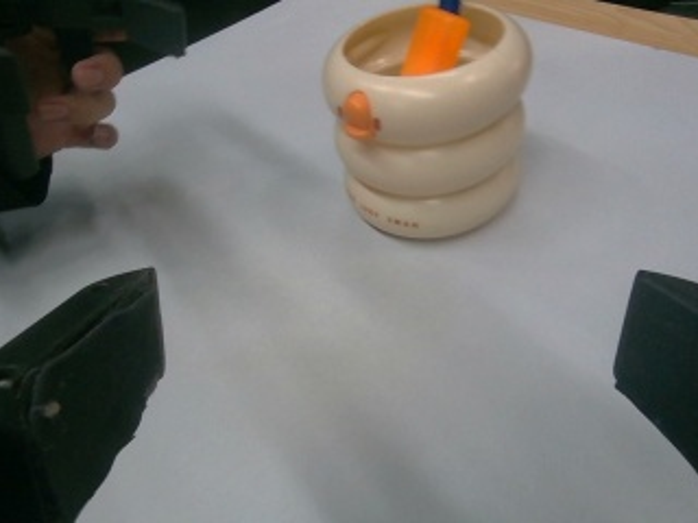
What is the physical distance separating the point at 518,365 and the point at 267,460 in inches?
4.70

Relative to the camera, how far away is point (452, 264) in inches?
10.21

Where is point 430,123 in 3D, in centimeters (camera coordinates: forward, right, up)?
(21.0, 3.6, 6.1)

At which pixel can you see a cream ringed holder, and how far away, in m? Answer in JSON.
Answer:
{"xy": [430, 120], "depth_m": 0.209}

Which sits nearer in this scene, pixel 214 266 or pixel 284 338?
pixel 284 338

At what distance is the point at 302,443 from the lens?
0.208 m

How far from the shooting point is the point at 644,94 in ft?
1.079

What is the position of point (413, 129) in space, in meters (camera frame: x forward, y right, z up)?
(0.212, 0.029, 0.059)

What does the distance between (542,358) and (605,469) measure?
0.050m

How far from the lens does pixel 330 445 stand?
205 millimetres

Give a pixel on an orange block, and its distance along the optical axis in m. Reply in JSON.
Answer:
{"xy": [435, 38], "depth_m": 0.224}

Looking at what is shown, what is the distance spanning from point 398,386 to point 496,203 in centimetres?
11.4

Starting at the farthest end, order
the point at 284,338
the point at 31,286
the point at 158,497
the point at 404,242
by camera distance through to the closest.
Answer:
the point at 31,286, the point at 404,242, the point at 284,338, the point at 158,497

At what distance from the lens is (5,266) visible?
12.80 inches

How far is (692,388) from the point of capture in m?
0.072

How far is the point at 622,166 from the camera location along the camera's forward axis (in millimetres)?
286

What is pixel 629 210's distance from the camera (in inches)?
10.35

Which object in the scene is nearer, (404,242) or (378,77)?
(378,77)

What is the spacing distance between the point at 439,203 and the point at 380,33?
0.336ft
